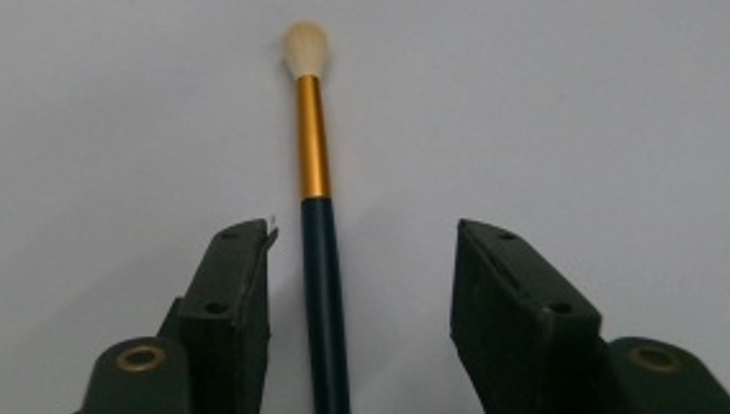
For this photo, is the surface at (206, 366) or the surface at (309, 232) closer to the camera?
the surface at (206, 366)

Depth to the small brush at (320, 263), please. A rough figure will do. Spell it out.
twelve centimetres

camera distance: the surface at (551, 78) less than the surface at (710, 381)? Reply YES or NO.
NO

what is distance of the surface at (150, 250) to the camera
A rough figure will do. Spell it out.
twelve centimetres

